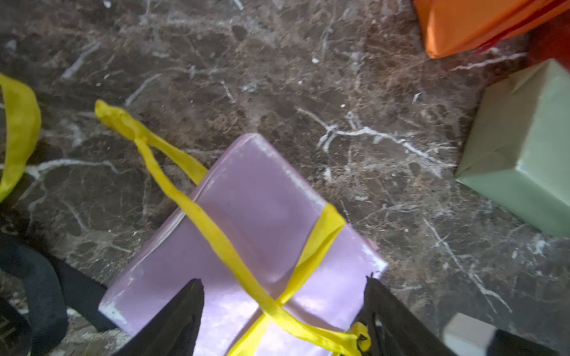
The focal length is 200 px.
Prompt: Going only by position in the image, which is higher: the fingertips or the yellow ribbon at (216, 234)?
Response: the yellow ribbon at (216, 234)

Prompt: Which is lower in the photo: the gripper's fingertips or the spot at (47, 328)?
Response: the spot at (47, 328)

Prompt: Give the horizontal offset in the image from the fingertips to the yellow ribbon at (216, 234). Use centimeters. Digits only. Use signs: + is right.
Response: -3.7

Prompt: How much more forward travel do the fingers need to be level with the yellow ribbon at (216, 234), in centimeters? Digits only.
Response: 2.3

